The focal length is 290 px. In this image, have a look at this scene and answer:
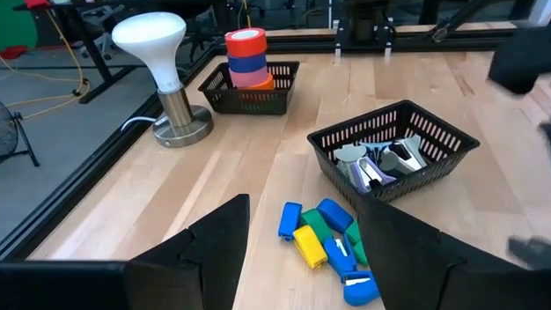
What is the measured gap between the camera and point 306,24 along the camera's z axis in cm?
313.9

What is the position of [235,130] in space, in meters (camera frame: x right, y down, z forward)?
(-0.065, -0.039, 0.464)

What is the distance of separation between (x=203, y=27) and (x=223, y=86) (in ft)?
9.835

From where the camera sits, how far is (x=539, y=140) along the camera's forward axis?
1.228 ft

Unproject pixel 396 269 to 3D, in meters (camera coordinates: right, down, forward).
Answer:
(0.033, 0.031, 0.077)

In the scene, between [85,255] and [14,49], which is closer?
[85,255]

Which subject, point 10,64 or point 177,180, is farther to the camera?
point 10,64

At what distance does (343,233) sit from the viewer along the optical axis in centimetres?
29.0

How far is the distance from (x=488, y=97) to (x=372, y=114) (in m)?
0.251

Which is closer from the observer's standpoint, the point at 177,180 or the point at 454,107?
the point at 177,180

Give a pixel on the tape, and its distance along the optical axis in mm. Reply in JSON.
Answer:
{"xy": [246, 60], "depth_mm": 438}

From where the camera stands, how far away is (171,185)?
0.382 m

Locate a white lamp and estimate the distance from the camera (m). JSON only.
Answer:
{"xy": [155, 35], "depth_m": 0.357}

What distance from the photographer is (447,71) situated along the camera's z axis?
54.7cm

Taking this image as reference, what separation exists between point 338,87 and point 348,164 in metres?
0.261

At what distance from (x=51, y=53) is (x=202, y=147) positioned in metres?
4.617

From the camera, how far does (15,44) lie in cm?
360.6

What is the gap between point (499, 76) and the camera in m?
0.154

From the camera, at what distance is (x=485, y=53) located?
59.1 cm

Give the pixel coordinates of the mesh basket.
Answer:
(424,179)
